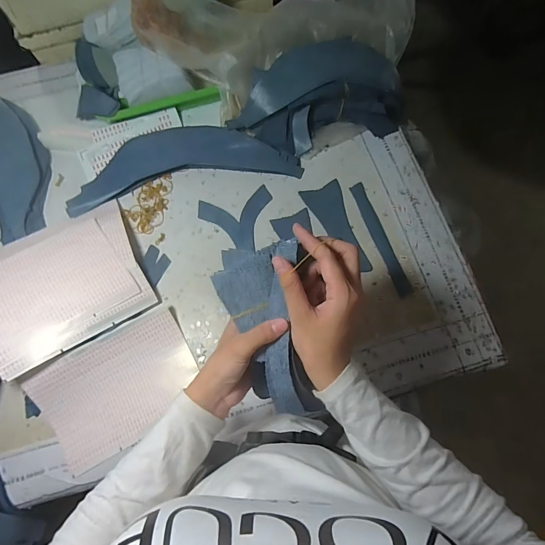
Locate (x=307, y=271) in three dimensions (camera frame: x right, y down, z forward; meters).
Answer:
(0.033, -0.001, 0.337)

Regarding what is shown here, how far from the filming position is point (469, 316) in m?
0.51

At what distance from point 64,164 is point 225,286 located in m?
0.44

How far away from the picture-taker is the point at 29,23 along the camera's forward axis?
604mm

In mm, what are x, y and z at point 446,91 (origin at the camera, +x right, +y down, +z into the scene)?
(869, -904, 1794)

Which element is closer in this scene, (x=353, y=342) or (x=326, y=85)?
(x=353, y=342)

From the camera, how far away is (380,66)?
59.7 cm

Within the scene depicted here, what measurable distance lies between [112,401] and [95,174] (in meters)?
0.36

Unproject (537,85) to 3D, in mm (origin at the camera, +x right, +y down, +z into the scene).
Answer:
(1186, -838, 1609)

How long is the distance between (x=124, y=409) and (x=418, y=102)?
6.446ft

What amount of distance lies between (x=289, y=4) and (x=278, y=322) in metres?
0.50

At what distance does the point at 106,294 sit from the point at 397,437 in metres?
0.40

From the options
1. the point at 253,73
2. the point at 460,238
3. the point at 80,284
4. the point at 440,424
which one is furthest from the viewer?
the point at 440,424

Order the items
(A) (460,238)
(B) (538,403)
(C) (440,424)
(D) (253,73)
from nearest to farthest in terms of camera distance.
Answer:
(D) (253,73), (A) (460,238), (B) (538,403), (C) (440,424)

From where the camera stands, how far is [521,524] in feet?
0.97

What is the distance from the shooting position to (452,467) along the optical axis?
31.0 cm

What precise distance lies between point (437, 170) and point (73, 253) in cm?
170.4

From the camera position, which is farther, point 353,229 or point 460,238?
point 460,238

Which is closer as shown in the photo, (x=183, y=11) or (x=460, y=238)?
(x=183, y=11)

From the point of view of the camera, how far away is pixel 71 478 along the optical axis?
46.3cm

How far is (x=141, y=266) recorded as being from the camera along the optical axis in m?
0.54

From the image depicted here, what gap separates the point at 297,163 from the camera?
59.5 centimetres

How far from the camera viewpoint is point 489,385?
149.3cm
